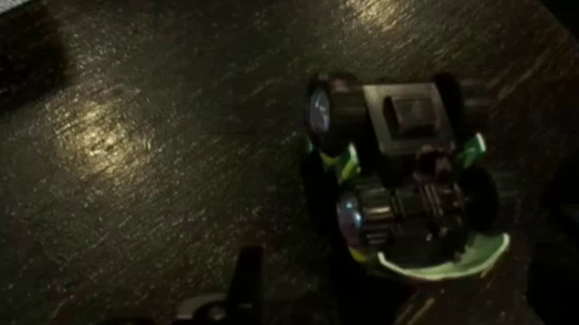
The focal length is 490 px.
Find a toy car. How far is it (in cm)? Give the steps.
Position in the image: (396, 141)
Endpoints: (393, 82), (420, 282)
Size in pixels = √((420 − 393)² + (282 − 82)²) = 202 px
Physical size ≈ 7.1 cm
Depth = focal length × physical size ÷ size in pixels = 490 × 7.1 ÷ 202 = 17.2 cm
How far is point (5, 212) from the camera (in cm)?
17.0
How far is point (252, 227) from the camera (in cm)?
19.2
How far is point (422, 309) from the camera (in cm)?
20.1
